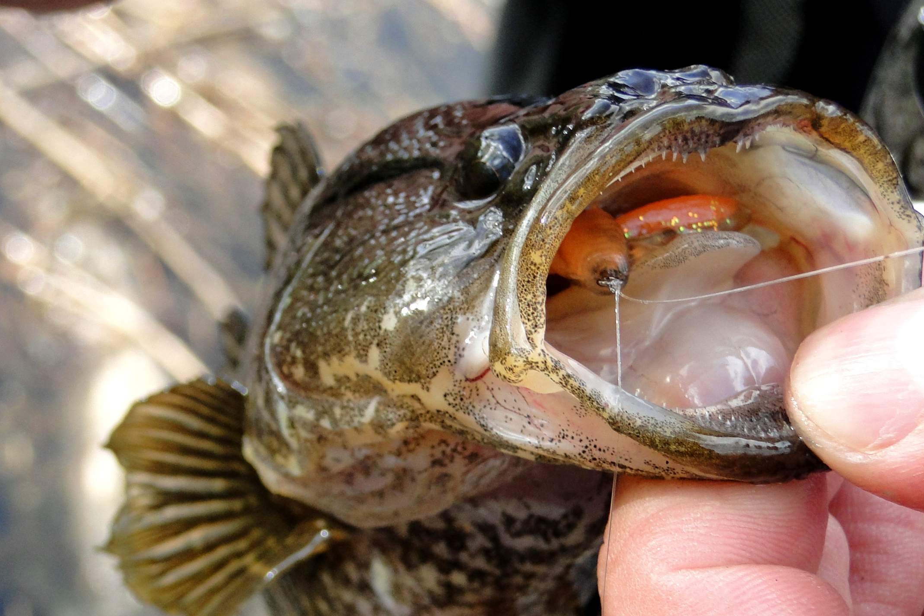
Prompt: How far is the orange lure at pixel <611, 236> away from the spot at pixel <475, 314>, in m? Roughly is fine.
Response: 0.02 m

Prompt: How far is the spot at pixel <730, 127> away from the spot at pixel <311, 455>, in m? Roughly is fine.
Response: 0.08 m

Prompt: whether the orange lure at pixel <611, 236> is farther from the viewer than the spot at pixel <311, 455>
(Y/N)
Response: N

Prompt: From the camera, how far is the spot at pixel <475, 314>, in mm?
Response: 134 mm

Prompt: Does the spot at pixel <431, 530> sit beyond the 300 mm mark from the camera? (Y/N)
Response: N

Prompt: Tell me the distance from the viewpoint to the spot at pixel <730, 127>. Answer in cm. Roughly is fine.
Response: 12 cm

